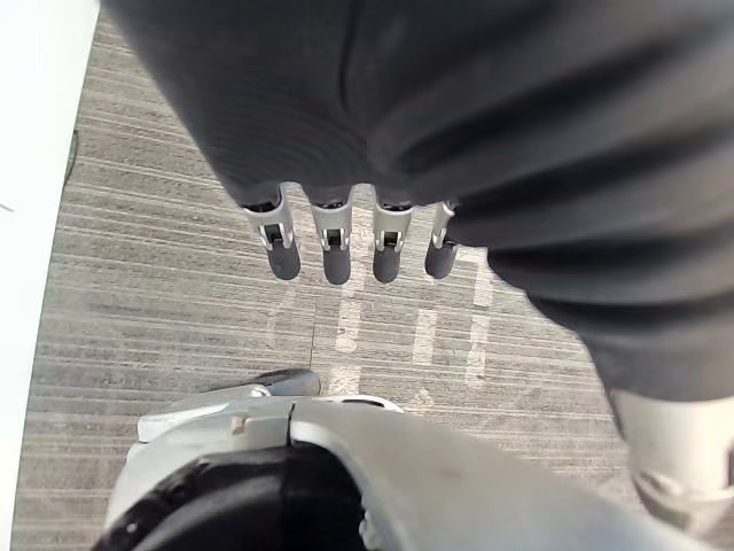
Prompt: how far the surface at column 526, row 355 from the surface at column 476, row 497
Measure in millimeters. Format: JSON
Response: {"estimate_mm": 766}

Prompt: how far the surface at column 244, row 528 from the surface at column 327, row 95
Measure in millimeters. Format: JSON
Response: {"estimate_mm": 94}

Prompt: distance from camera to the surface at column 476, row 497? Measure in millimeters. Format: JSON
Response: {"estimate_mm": 64}

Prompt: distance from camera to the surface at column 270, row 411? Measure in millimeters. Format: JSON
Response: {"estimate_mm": 105}

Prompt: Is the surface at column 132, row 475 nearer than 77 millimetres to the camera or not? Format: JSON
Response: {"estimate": false}

